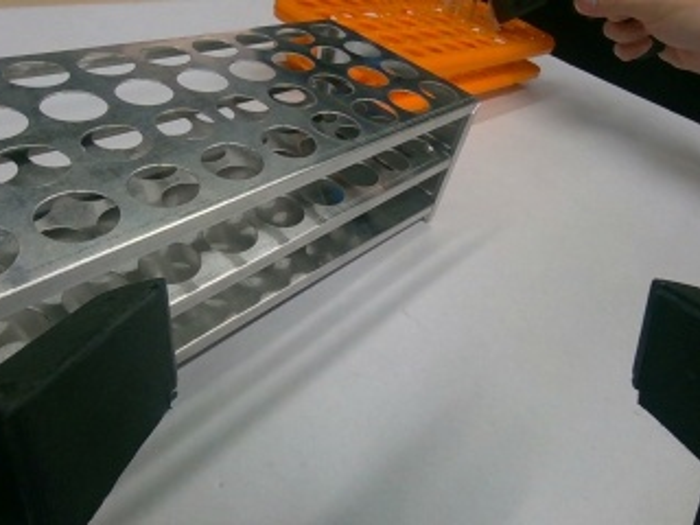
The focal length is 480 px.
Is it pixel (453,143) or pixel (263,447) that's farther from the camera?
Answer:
Pixel (453,143)
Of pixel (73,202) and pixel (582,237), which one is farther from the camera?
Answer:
Pixel (582,237)
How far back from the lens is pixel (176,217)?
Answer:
Roughly 124 millimeters
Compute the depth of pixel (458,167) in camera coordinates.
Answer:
Roughly 323 millimeters
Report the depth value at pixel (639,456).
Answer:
Roughly 189 millimeters
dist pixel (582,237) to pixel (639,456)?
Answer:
Roughly 145 millimeters
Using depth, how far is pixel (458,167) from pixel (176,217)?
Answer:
Roughly 238 millimeters
